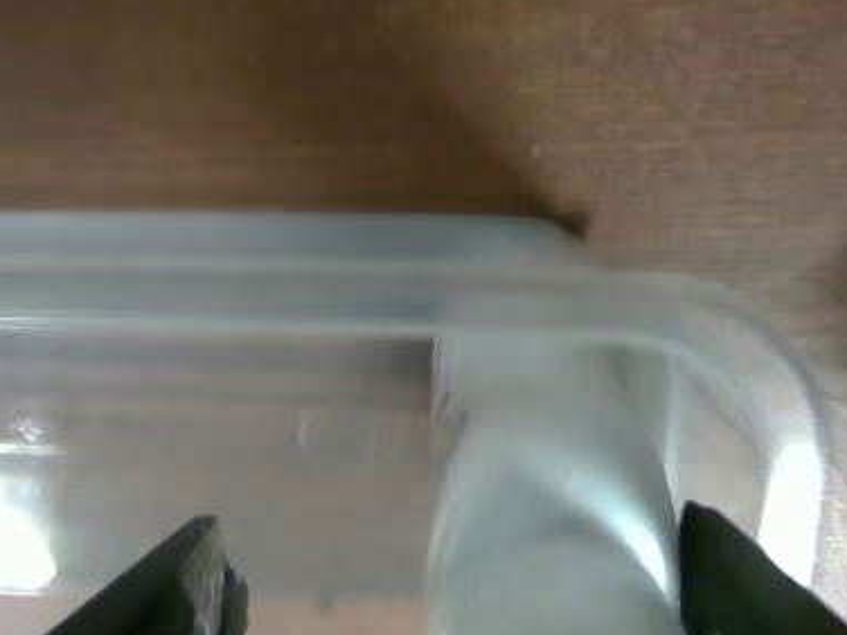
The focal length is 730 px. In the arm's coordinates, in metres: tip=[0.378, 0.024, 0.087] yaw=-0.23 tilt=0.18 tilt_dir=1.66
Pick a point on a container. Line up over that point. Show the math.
Container: pixel (14, 386)
Where the gripper would land: (444, 336)
Offset right in the image ≈ -0.119 m
Offset up in the image ≈ -0.020 m
Image right, in the arm's axes = (cos(yaw), sin(yaw)) = (cos(-0.23), sin(-0.23)) = (0.974, -0.228)
Image up, in the arm's axes = (-sin(yaw), cos(yaw)) = (0.228, 0.974)
Move = offset right × image right + offset up × image up = -0.119 × (0.974, -0.228) + (-0.020) × (0.228, 0.974) = (-0.120, 0.008) m
Target = tip + move = (0.378, 0.024) + (-0.120, 0.008) = (0.258, 0.032) m
Length of the move = √((-0.120)² + 0.008²) = 0.120 m
Already lined up (within 0.02 m)? 0.120 ≥ 0.02, so no
